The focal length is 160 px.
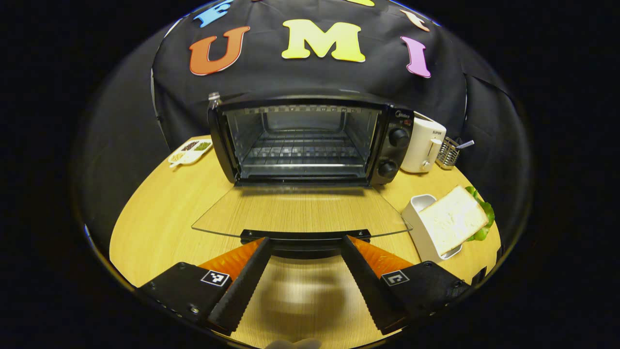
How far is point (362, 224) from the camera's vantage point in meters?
0.227

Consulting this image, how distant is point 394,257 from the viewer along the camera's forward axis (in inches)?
3.72

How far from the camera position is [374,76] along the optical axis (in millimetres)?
452

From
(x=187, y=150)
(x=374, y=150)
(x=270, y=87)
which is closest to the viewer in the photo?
(x=374, y=150)

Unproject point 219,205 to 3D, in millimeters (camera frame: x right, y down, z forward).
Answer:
(-169, 59, 254)

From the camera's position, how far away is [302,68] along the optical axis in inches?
17.22

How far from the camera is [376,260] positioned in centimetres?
9.6

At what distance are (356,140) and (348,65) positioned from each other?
42.5 cm

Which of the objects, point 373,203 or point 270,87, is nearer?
point 373,203

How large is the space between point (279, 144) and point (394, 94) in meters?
0.562

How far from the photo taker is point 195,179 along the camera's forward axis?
1.019 feet

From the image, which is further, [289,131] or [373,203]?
[289,131]

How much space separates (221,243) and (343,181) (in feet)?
0.790

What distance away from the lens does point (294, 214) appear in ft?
0.811

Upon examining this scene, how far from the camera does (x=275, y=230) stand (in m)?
0.221

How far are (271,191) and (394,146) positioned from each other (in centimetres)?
23.7

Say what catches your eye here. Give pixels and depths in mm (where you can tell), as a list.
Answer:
- sandwich (455,220)
- wire basket (448,151)
- sectioned snack tray (190,150): 391 mm
- small white dish (420,213): 186 mm
- white toaster (424,145): 267 mm
- electric oven (310,140): 375 mm

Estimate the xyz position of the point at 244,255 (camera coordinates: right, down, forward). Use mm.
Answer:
(-53, 72, 105)
